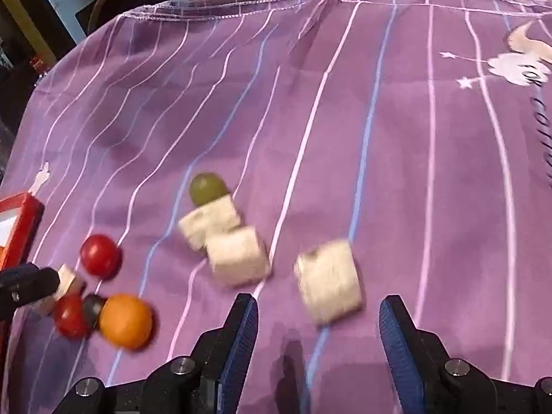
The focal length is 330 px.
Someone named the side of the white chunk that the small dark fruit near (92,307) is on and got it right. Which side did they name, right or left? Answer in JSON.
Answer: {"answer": "left"}
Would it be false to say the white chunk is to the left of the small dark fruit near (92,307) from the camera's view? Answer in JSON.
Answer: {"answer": "yes"}
